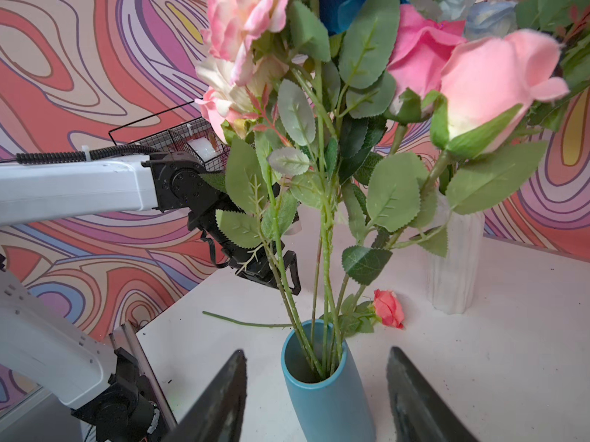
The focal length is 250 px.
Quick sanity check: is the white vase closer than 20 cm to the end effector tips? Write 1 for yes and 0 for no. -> 0
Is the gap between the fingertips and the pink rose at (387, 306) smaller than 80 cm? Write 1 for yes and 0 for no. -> 1
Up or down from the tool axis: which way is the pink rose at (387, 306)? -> down
